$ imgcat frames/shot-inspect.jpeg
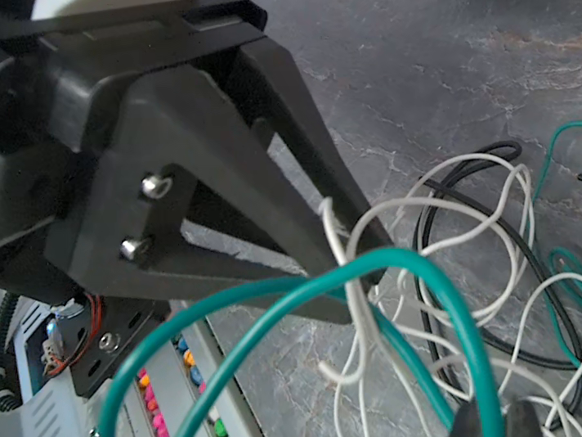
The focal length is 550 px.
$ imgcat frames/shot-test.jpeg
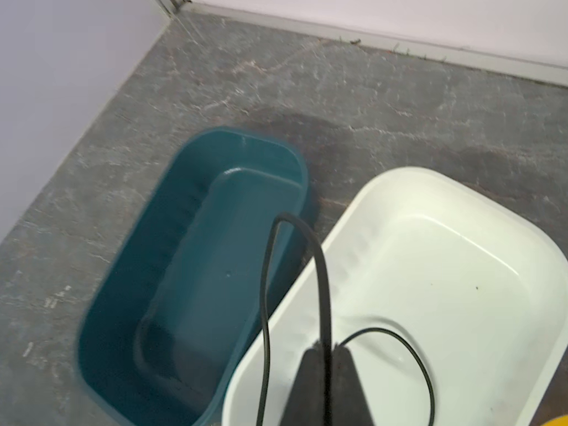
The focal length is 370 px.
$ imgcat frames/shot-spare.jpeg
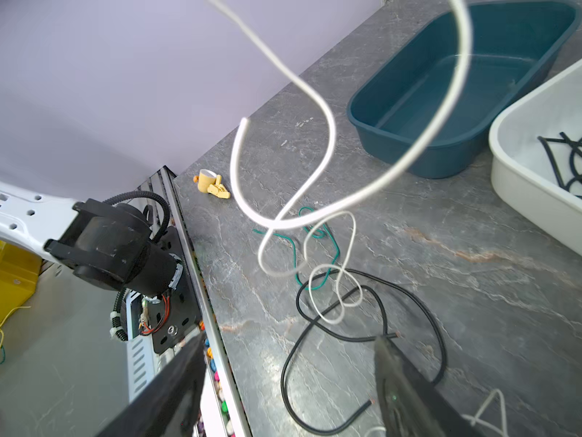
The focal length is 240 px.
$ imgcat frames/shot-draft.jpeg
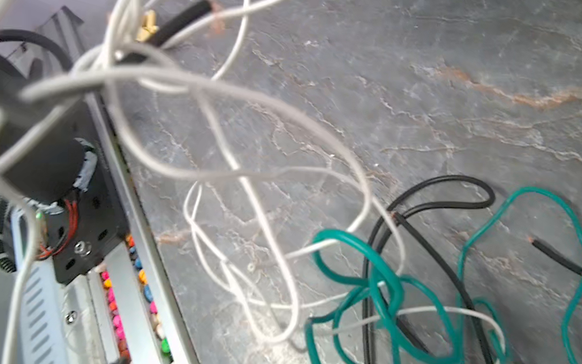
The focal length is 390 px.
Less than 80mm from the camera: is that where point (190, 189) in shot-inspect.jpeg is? Nope.
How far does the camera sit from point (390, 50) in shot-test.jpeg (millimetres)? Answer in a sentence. The camera is separated from point (390, 50) in shot-test.jpeg by 428mm.
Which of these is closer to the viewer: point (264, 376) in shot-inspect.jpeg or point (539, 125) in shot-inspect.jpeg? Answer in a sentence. Checking point (264, 376) in shot-inspect.jpeg against point (539, 125) in shot-inspect.jpeg, the one with less depth is point (539, 125) in shot-inspect.jpeg.
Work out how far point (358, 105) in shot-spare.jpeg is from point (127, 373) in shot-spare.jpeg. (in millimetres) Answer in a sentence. Point (127, 373) in shot-spare.jpeg lies at a distance from point (358, 105) in shot-spare.jpeg of about 460mm.
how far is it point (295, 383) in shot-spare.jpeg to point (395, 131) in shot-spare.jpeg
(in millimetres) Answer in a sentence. Point (295, 383) in shot-spare.jpeg and point (395, 131) in shot-spare.jpeg sit about 325mm from each other.
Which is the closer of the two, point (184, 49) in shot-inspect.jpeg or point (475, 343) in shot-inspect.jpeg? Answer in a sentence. Comparing point (184, 49) in shot-inspect.jpeg and point (475, 343) in shot-inspect.jpeg, the smaller distance from the camera belongs to point (475, 343) in shot-inspect.jpeg.
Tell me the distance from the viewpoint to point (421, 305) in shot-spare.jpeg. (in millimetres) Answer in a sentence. Point (421, 305) in shot-spare.jpeg appears at a camera distance of 229mm.
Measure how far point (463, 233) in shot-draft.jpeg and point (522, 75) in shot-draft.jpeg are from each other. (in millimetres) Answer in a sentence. Going straight from point (463, 233) in shot-draft.jpeg to point (522, 75) in shot-draft.jpeg covers 105mm.
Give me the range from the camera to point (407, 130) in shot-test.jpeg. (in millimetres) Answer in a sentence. Point (407, 130) in shot-test.jpeg is at a depth of 375mm.
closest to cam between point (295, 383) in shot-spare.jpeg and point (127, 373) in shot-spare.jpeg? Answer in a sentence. Of point (295, 383) in shot-spare.jpeg and point (127, 373) in shot-spare.jpeg, the lower depth value goes to point (295, 383) in shot-spare.jpeg.
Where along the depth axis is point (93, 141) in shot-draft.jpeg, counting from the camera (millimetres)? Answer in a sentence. The depth of point (93, 141) in shot-draft.jpeg is 396mm.
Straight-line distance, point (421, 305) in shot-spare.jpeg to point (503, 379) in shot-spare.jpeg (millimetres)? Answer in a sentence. The straight-line distance between point (421, 305) in shot-spare.jpeg and point (503, 379) in shot-spare.jpeg is 68mm.
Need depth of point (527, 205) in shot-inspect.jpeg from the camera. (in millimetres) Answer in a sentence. The camera sees point (527, 205) in shot-inspect.jpeg at a depth of 260mm.
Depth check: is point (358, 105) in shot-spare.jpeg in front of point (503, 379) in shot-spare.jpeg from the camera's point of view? Nope.
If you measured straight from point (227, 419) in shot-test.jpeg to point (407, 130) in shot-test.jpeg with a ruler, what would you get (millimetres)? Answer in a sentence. A straight line from point (227, 419) in shot-test.jpeg to point (407, 130) in shot-test.jpeg would be 287mm long.
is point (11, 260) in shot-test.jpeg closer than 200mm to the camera Nope.
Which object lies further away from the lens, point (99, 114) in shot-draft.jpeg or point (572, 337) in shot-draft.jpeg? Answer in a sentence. Checking point (99, 114) in shot-draft.jpeg against point (572, 337) in shot-draft.jpeg, the farther from the camera turns out to be point (99, 114) in shot-draft.jpeg.
